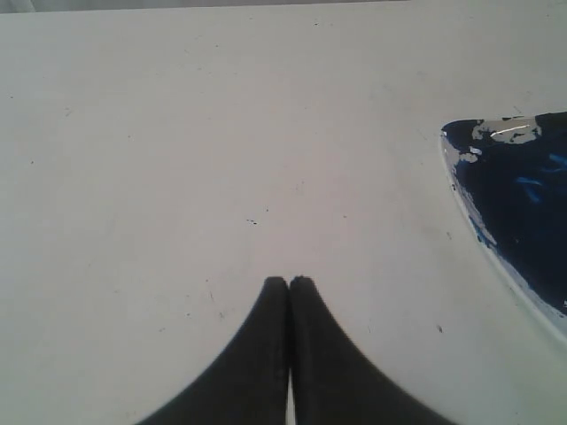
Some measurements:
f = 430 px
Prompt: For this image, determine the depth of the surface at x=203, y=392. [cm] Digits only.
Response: 6.7

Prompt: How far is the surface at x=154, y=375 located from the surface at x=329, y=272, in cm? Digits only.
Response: 12.1

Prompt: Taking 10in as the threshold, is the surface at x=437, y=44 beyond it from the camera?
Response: yes

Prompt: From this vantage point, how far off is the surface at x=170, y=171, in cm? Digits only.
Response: 36.9

